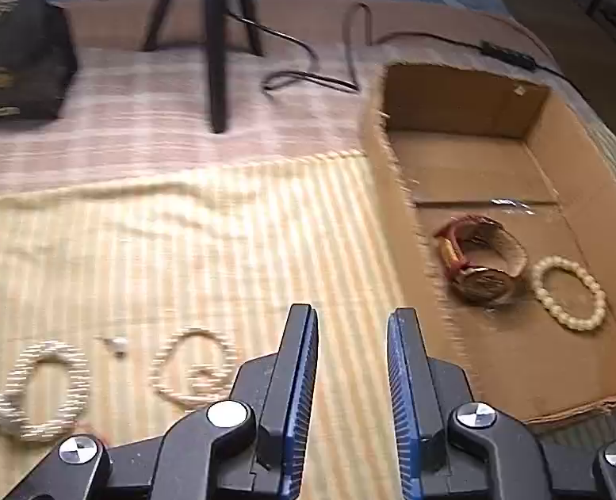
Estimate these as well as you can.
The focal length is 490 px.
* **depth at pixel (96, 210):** 29 cm
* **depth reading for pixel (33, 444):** 21 cm
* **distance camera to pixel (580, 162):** 34 cm
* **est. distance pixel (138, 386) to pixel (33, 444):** 7 cm
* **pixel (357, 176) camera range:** 35 cm
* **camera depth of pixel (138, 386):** 24 cm
